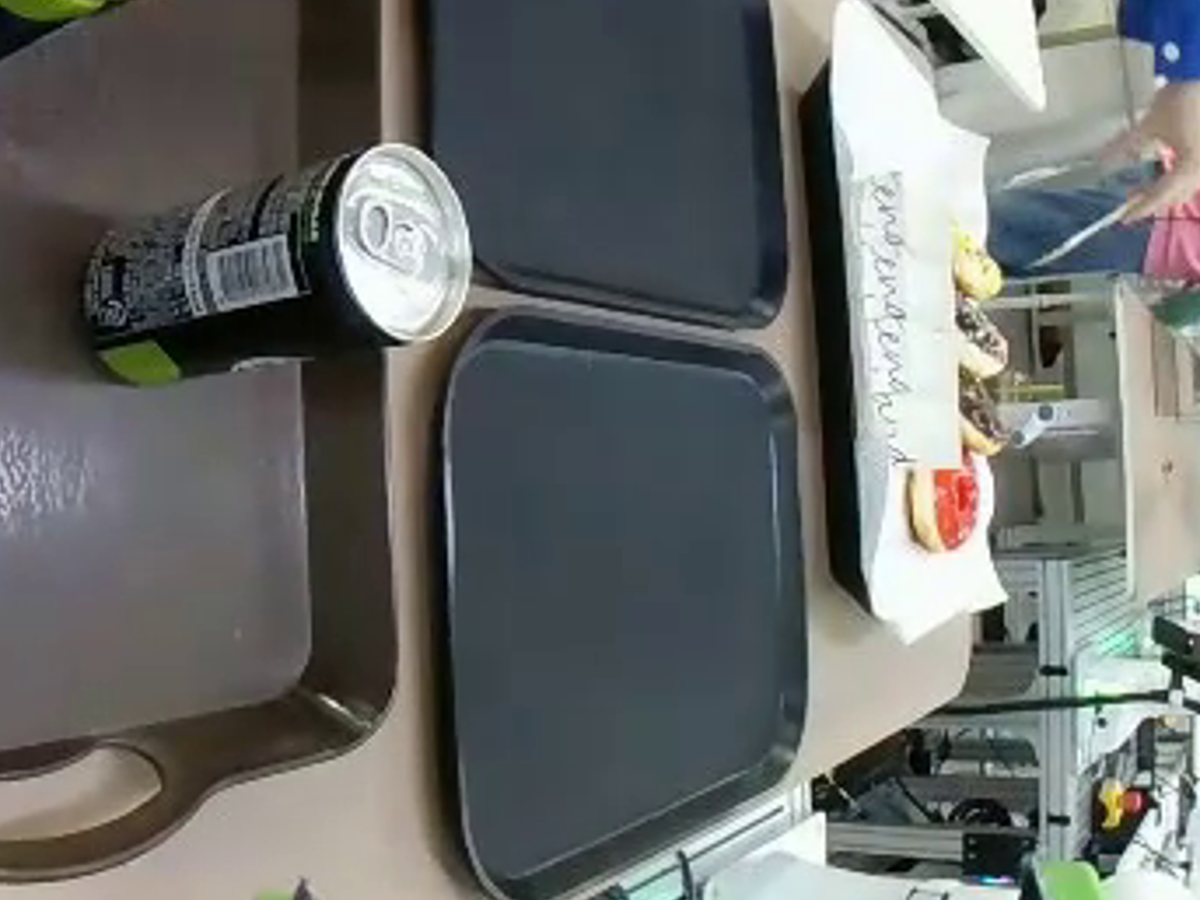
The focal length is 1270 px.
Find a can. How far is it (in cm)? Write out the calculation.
Pixel: (274, 267)
Edges: (262, 179), (288, 355)
Span in the image = √((288 − 262)² + (355 − 179)²) = 178 px
Real span ≈ 4.7 cm
Distance from the camera = focal length × real span / span in the image = 1270 × 4.7 / 178 = 33.5 cm
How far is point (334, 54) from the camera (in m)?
0.440
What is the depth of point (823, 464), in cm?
85.3
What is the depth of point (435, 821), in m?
0.497
